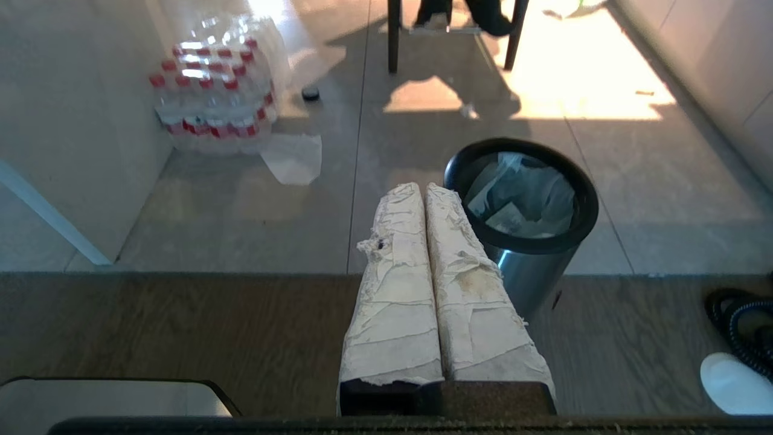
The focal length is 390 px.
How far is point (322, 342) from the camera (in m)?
0.75
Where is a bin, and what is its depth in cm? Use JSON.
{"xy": [529, 254], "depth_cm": 48.1}
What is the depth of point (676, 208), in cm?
95.6
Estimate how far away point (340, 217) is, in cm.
93.5
